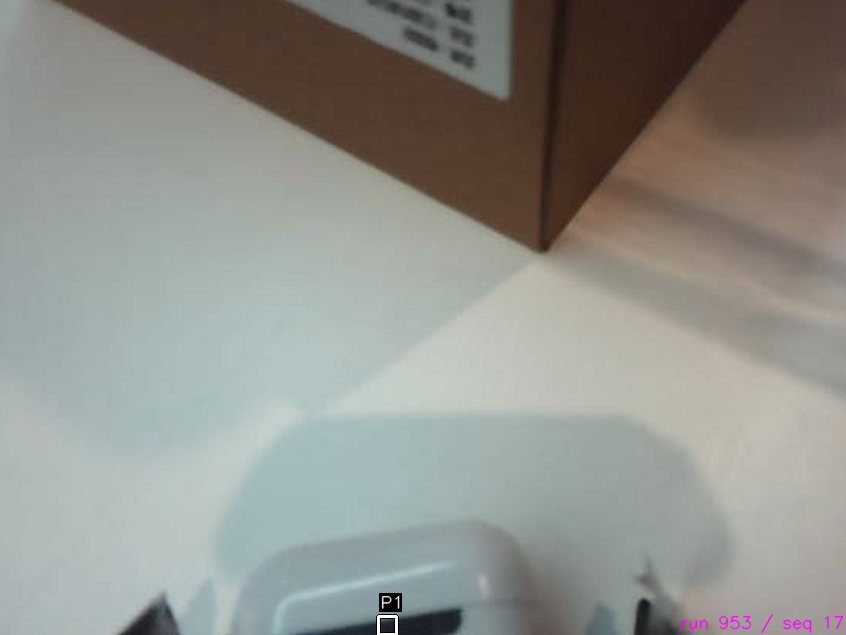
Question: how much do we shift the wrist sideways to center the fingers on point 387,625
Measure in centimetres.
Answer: 0.4 to the left

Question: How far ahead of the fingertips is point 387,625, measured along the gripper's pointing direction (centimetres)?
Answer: 1.3

